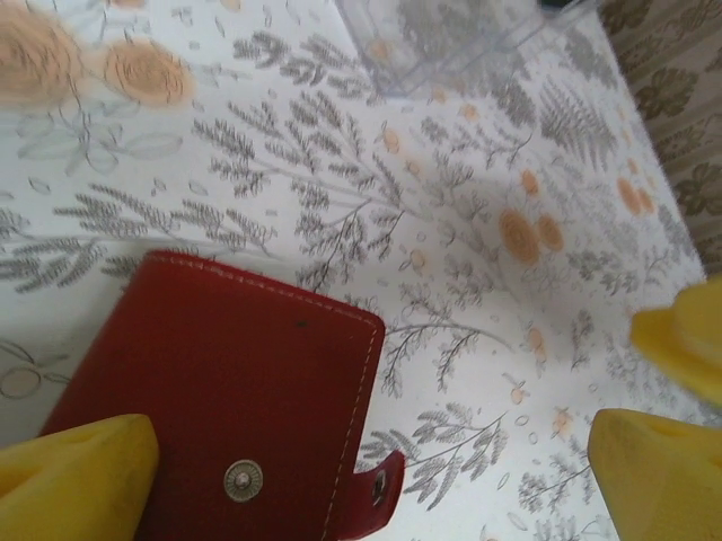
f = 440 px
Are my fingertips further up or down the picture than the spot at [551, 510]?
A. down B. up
B
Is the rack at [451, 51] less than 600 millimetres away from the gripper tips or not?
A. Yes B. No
A
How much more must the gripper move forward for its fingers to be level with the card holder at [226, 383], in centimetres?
1.8 centimetres.
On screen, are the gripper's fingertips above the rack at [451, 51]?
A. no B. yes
A
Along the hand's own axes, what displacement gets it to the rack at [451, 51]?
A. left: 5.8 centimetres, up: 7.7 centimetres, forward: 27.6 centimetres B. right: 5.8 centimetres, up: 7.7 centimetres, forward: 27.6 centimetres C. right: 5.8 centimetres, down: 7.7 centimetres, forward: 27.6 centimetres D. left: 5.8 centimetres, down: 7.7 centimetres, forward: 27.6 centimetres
B
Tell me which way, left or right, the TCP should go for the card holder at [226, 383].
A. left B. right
A
